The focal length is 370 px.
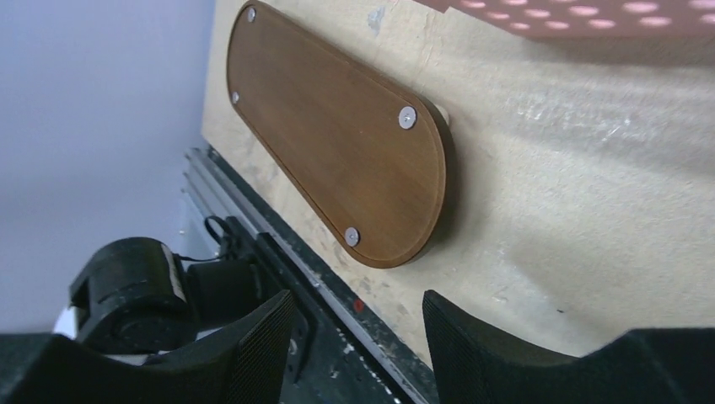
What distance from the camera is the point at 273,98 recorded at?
0.972ft

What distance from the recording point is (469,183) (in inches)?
7.48

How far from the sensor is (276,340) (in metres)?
0.114

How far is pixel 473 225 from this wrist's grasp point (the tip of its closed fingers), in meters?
0.077

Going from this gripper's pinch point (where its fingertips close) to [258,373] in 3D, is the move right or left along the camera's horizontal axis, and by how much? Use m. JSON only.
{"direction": "left", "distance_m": 0.025}

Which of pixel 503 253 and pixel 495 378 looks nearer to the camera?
pixel 495 378

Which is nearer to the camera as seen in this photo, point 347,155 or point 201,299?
point 347,155

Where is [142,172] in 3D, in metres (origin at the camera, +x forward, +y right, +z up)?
(0.534, -0.326, 0.050)

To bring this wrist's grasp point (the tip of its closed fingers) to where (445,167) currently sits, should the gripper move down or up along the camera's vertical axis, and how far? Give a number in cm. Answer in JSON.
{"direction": "up", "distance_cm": 5.4}

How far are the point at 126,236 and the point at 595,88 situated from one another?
0.625 metres

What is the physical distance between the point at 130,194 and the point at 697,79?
0.619 meters

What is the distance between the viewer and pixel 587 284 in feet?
0.487

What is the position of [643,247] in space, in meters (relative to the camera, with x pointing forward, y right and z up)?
(0.133, 0.103, -0.015)

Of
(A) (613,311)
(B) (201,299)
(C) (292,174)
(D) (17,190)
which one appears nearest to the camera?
(A) (613,311)

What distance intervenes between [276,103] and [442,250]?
179 mm

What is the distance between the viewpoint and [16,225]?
1.547ft

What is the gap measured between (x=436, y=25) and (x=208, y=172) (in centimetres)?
39.6

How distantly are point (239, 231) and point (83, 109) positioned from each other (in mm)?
274

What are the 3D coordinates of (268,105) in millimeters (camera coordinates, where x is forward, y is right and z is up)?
(303, -79, 84)

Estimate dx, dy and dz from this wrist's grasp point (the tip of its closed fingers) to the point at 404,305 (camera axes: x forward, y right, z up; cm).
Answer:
(8.3, 2.8, -2.6)

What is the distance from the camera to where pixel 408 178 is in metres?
0.186

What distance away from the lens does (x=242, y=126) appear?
1.362 ft

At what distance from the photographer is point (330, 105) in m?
0.237

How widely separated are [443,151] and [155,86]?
18.86 inches

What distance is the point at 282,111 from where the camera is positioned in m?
0.285

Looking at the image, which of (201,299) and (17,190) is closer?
(201,299)

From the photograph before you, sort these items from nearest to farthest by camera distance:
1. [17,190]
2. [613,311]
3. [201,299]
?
1. [613,311]
2. [201,299]
3. [17,190]
